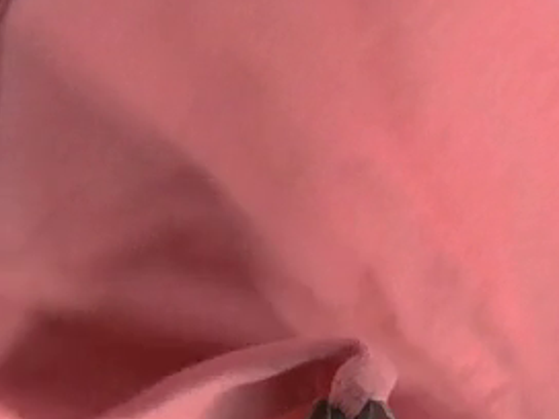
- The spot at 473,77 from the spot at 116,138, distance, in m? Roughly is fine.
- They're about 0.10 m apart.
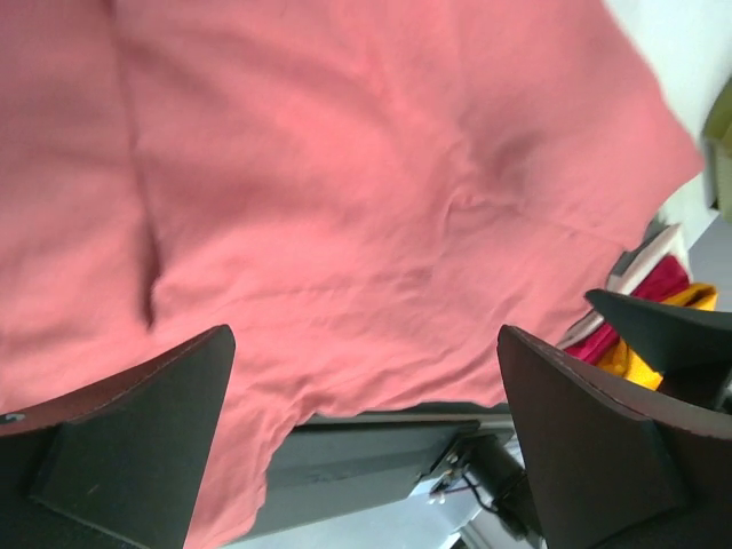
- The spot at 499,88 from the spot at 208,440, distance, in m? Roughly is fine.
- They're about 0.24 m apart.
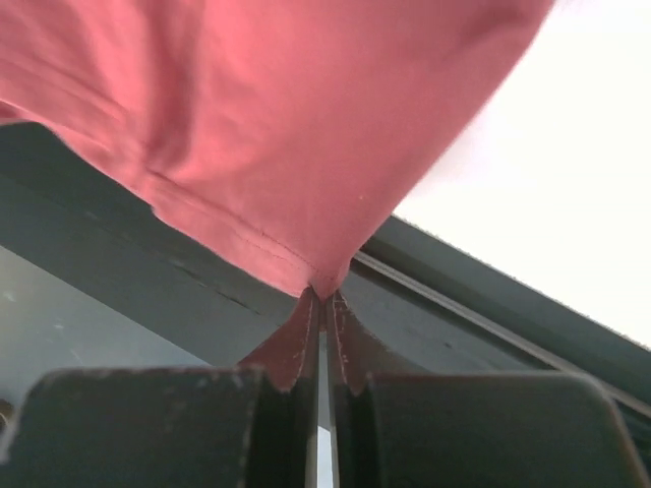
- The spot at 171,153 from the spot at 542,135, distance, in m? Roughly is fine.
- They're about 0.17 m apart.
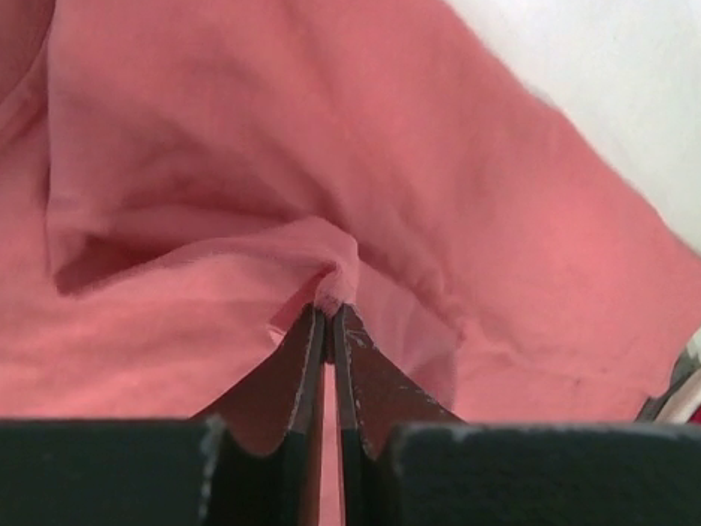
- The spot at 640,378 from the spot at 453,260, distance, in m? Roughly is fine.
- They're about 0.33 m apart.
